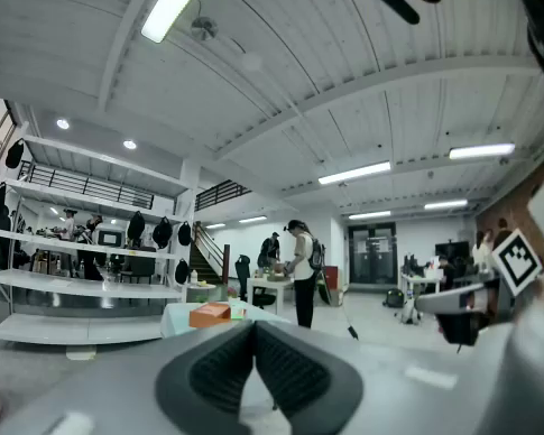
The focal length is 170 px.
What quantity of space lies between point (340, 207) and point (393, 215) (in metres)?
2.255

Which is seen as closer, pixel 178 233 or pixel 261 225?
pixel 178 233

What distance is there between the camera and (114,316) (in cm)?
131.5

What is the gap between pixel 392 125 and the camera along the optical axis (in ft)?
6.947

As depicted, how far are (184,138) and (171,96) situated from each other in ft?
2.480

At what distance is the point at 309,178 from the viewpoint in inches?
148.88

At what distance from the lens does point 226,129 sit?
235.8cm

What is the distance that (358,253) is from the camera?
20.180 ft

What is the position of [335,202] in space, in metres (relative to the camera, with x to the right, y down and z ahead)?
(1.894, -0.465, 4.979)

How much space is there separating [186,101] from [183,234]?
1.680 metres

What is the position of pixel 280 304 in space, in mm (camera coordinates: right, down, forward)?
(131, 1069, 1933)

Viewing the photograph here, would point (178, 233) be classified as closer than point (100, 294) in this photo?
No

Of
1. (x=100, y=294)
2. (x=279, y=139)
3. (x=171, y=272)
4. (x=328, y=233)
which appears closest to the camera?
(x=100, y=294)

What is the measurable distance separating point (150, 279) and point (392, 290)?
16.290ft

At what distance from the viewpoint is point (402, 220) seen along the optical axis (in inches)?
218.32

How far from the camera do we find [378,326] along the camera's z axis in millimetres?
2295

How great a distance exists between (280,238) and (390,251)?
4114 millimetres

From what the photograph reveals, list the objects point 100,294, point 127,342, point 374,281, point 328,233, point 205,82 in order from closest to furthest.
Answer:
point 100,294 < point 127,342 < point 205,82 < point 328,233 < point 374,281

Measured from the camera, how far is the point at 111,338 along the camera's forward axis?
890 millimetres

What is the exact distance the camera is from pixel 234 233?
6.329m

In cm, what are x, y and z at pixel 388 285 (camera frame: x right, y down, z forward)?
(426.4, 230.9, 528.8)

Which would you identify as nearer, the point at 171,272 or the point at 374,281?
the point at 171,272

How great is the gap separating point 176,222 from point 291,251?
3.782m
